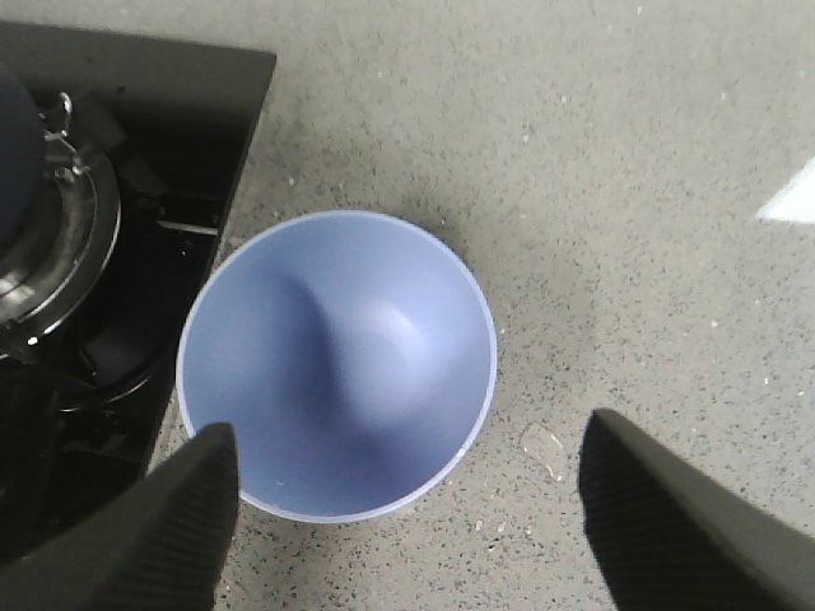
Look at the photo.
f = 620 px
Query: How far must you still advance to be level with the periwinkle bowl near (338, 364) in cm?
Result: 21.8
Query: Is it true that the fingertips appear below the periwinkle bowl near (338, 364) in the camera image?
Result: yes
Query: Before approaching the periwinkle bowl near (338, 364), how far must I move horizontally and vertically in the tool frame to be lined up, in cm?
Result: 4.0 to the left, then 9.2 down
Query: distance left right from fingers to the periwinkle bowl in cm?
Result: 4.0 to the left
